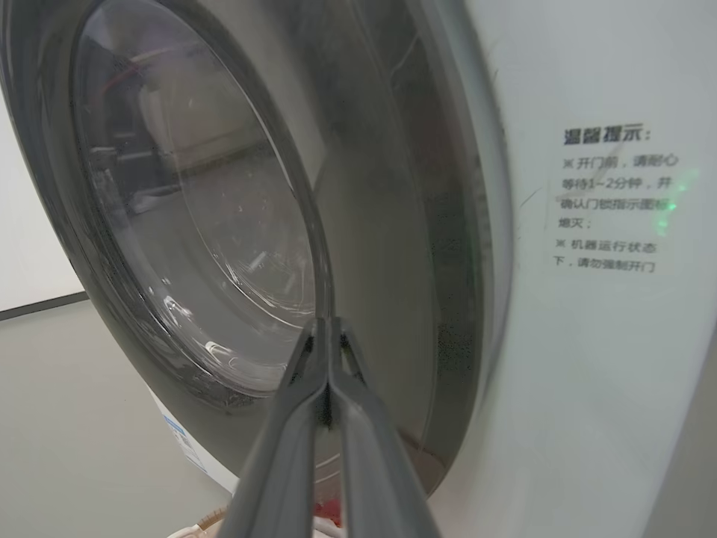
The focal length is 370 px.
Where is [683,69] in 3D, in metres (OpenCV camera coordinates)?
(0.084, -0.052, 0.101)

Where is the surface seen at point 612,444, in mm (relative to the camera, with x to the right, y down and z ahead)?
(99, 69, 154)

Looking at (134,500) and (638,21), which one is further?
(134,500)

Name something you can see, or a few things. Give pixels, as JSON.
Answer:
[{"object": "printed notice", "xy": [615, 202]}]

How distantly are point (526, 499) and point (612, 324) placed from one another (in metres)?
0.116

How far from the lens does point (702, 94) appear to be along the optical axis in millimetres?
101

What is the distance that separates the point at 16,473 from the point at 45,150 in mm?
763

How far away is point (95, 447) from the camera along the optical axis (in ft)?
2.298

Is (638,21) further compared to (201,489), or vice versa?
(201,489)

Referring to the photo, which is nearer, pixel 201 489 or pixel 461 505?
pixel 461 505

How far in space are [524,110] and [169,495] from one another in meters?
0.747

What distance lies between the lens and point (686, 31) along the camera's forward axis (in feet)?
0.319

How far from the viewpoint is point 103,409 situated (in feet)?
2.616

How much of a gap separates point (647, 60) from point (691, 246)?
0.177ft

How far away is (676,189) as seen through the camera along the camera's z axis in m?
0.112

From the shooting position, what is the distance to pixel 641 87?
0.351 feet

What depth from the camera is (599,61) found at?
0.110 m

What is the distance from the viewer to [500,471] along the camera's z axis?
0.664 ft
